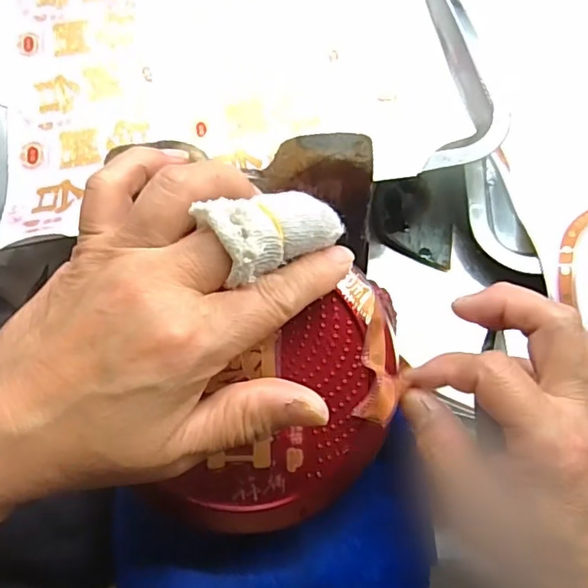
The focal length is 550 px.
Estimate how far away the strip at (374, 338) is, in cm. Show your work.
Edges: (360, 272), (378, 424)
Real size ≈ 6.6 cm
Size in pixels = √((378 - 360)² + (424 - 272)²) = 153 px
Distance from the camera = focal length × real size / size in pixels = 550 × 6.6 / 153 = 23.7 cm
